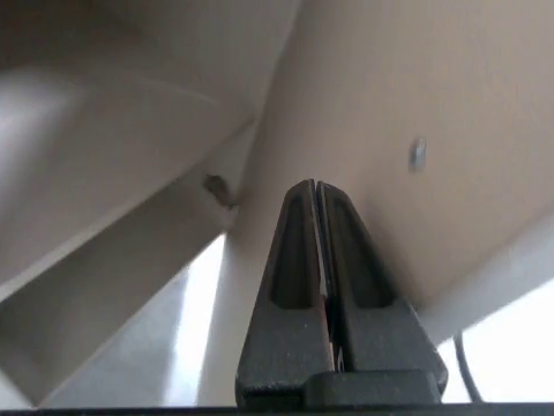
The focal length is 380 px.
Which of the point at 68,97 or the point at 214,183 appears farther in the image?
the point at 214,183

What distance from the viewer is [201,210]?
2.223 feet

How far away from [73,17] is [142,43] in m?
0.099

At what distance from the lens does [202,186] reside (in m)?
0.638

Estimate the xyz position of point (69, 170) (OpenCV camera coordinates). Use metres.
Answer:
(-0.206, -0.037, 0.379)

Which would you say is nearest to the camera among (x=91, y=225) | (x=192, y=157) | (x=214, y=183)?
(x=91, y=225)

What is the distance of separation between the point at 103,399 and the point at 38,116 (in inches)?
18.40

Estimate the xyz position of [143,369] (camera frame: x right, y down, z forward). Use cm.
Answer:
(-23.5, 28.5, 66.6)

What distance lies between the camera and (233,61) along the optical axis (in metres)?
0.480

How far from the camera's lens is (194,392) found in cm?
67.4

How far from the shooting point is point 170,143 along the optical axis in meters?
0.437

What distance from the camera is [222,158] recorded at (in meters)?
0.582

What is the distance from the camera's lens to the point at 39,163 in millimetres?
375

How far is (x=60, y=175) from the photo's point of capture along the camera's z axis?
0.373 metres

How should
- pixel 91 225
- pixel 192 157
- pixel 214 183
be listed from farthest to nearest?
pixel 214 183 → pixel 192 157 → pixel 91 225

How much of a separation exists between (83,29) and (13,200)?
288 millimetres

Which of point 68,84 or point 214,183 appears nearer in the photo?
point 68,84

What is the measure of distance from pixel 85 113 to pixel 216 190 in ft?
0.770

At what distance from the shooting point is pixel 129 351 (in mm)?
676

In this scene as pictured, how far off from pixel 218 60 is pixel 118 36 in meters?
0.153

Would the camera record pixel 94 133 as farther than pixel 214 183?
No

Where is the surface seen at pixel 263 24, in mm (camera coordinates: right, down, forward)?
(-14, -208, 429)
